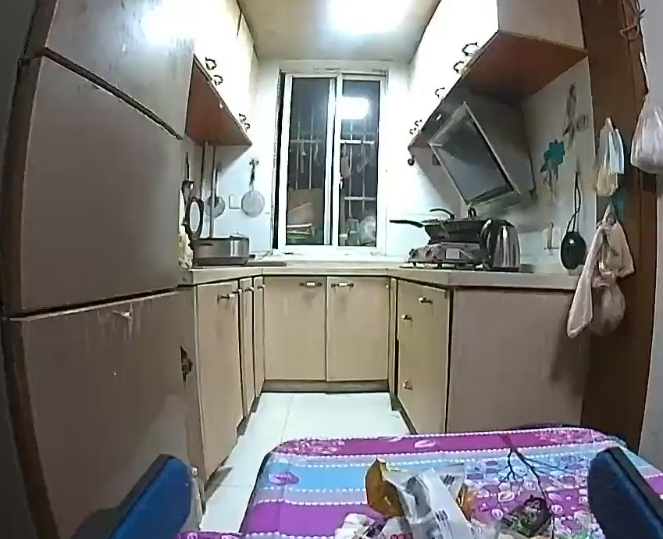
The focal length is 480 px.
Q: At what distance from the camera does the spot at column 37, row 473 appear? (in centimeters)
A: Estimated at 50.9 cm.
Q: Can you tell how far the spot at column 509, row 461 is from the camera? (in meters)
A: The camera is 0.655 m from the spot at column 509, row 461.
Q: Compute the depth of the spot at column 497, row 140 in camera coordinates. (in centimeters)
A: Approximately 211.8 cm.
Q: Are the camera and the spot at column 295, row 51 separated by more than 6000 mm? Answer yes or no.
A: No
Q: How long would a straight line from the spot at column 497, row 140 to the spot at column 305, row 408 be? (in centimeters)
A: 179.6 cm or so.
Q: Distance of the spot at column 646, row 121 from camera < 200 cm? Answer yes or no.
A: Yes
